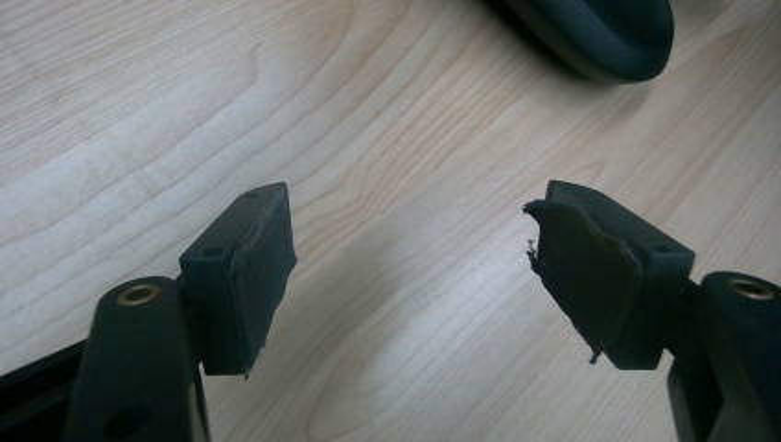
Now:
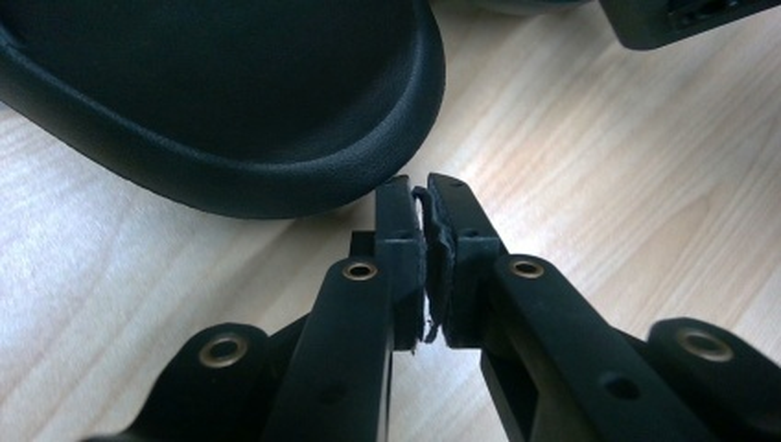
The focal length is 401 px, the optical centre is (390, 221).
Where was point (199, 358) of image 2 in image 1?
on the gripper
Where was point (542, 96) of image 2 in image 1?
out of view
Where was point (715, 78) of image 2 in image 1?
out of view
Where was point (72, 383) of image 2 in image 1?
[398, 59]
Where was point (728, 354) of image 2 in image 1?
on the gripper
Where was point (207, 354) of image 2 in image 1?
on the gripper
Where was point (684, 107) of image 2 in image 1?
out of view
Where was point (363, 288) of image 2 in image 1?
on the gripper
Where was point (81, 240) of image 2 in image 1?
out of view
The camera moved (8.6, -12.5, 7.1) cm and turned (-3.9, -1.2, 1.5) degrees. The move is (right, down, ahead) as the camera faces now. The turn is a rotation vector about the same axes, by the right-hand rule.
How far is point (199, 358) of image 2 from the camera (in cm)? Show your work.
Match in image 1: it moves with the camera, so can't triangulate
Depth ≈ 5.7 cm
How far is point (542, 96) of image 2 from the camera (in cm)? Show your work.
Match in image 1: out of view, so can't triangulate
Depth ≈ 14.5 cm
